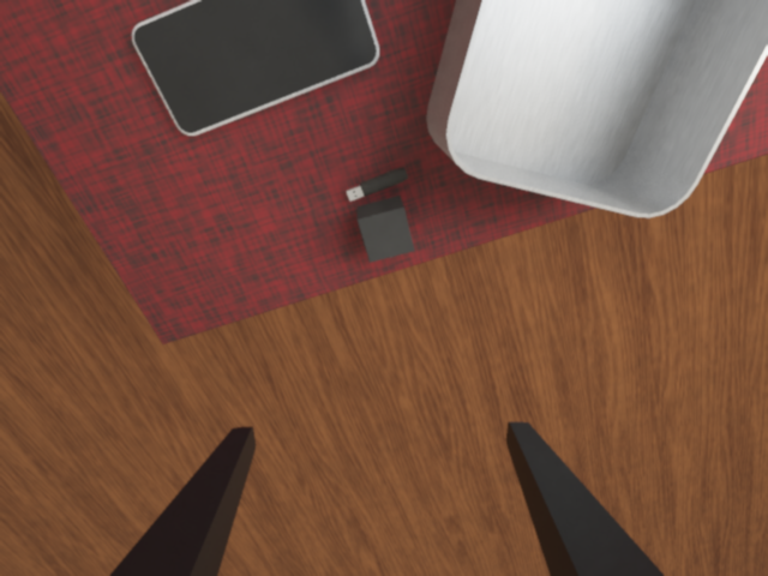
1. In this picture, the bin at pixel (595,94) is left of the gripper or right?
Right, I think.
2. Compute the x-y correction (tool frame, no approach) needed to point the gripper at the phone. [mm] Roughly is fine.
The offset is 86 mm to the left and 108 mm up.
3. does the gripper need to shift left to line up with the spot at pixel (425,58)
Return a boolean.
False
